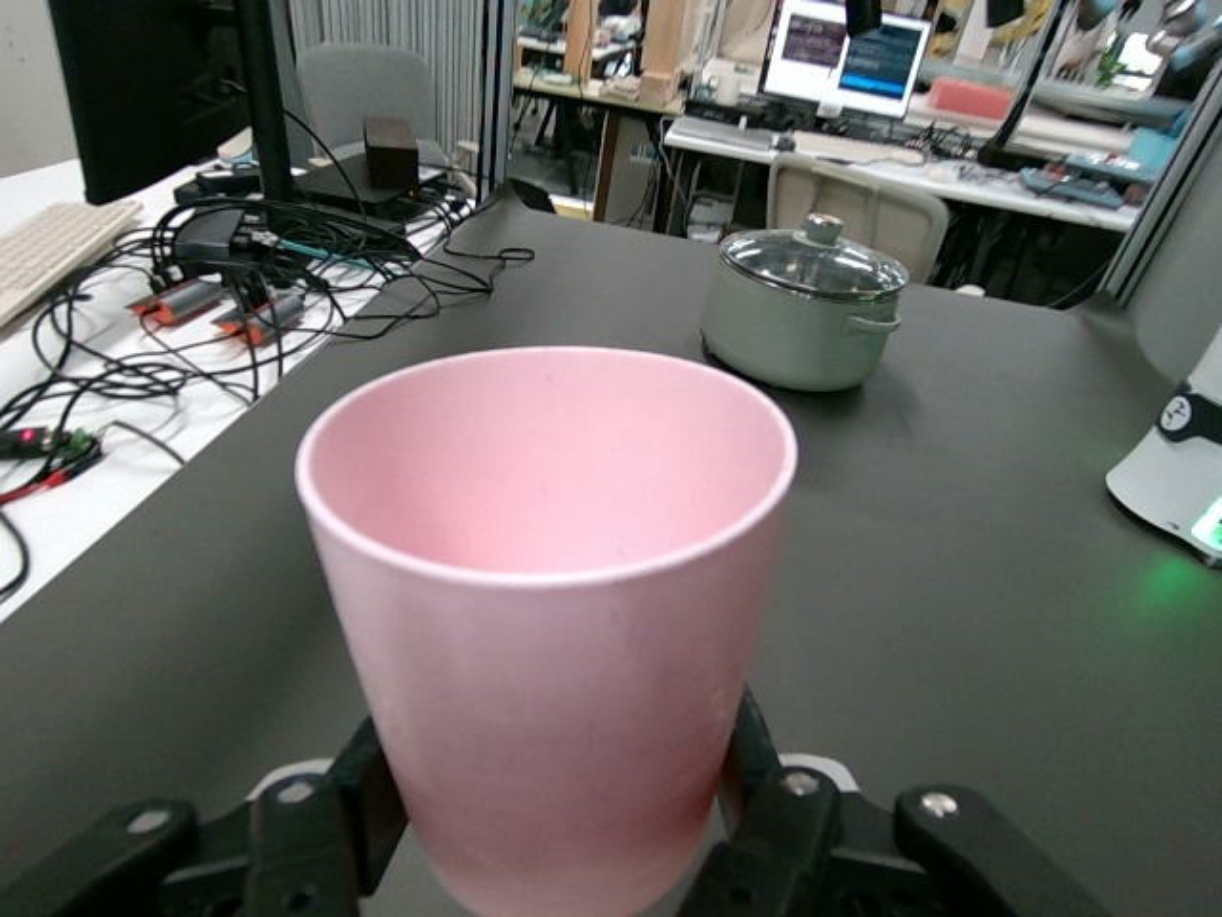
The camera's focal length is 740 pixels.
The physical width of the lidded steel pot comes out to 0.231 m.
The distance separating the pink cup at column 550, row 612 and the desk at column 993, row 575 is roughly 0.712 m.
Of the pink cup and the lidded steel pot, the shallower in depth is the pink cup.
